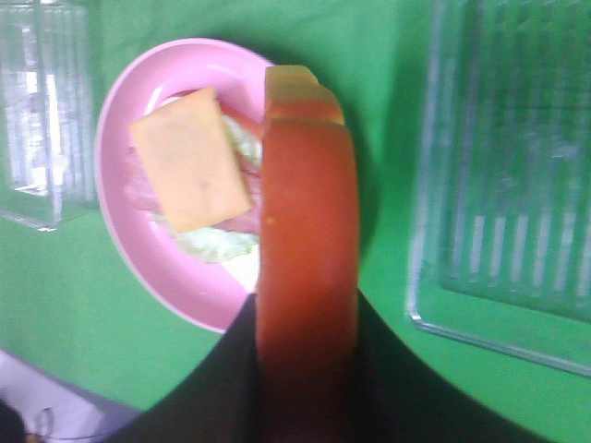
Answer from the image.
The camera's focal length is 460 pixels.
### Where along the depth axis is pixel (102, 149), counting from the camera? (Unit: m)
Approx. 0.355 meters

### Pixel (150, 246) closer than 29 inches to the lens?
Yes

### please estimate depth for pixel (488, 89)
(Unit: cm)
Approx. 25.8 centimeters

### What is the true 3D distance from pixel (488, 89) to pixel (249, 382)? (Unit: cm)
Approx. 23.3 centimeters

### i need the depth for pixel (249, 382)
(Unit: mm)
Approx. 78 millimeters

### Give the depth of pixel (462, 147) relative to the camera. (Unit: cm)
Approx. 26.8 centimeters

